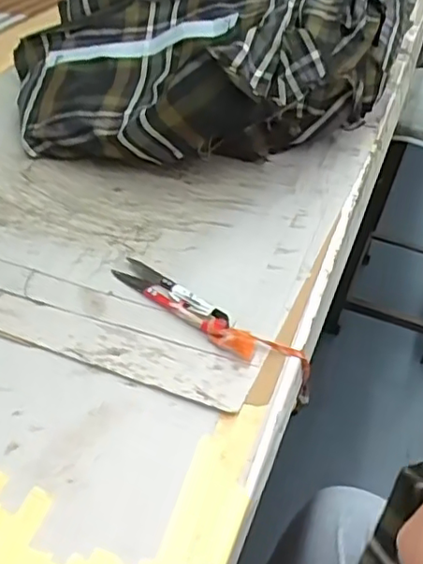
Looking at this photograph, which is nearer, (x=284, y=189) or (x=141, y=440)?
(x=141, y=440)

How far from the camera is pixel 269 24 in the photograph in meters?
0.52

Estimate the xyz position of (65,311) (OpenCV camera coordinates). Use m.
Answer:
(-0.101, 0.020, 0.427)

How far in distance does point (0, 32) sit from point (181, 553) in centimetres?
74.8

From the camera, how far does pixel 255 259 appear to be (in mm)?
475

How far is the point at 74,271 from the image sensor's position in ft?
1.52

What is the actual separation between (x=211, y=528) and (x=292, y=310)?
6.66 inches

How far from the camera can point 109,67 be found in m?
0.61

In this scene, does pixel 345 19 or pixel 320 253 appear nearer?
pixel 320 253

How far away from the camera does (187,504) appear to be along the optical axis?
322mm

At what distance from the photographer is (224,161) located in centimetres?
58.8

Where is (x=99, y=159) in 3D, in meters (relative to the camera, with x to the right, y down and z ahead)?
(-0.104, -0.115, 0.570)

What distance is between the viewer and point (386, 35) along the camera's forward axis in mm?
642

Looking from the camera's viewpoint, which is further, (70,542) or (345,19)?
(345,19)

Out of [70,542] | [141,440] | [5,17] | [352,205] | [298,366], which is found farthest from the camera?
[5,17]

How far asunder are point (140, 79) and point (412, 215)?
1026mm

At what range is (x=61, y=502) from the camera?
32.0cm

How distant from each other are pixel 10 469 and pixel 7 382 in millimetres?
65

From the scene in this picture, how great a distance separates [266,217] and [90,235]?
5.84 inches

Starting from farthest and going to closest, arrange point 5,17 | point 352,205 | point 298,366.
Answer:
point 5,17 > point 352,205 > point 298,366

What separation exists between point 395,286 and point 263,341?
51.83 inches

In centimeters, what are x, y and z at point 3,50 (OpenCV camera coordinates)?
(-26.2, -29.2, 76.8)

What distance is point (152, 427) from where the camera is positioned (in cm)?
35.7
